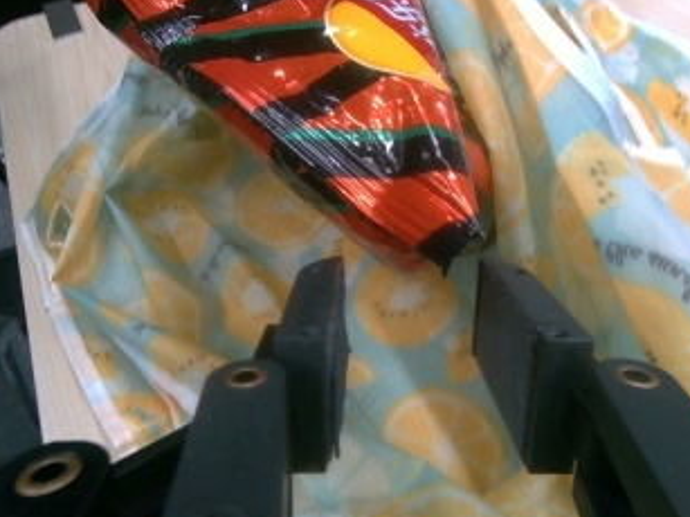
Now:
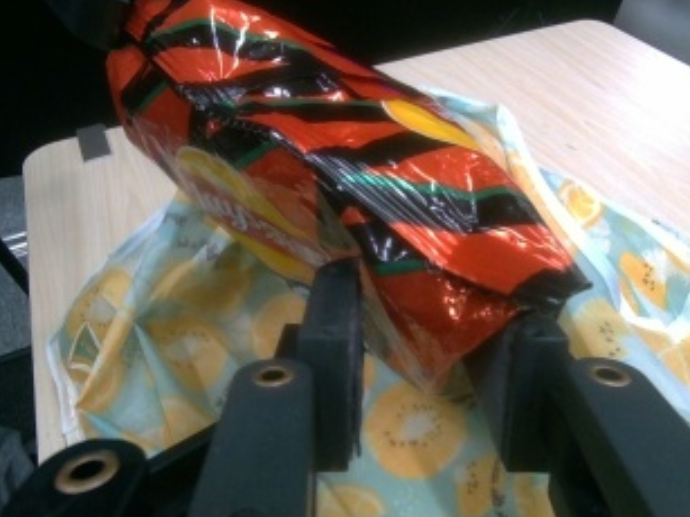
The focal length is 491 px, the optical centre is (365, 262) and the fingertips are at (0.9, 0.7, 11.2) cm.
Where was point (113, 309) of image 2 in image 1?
[83, 182]
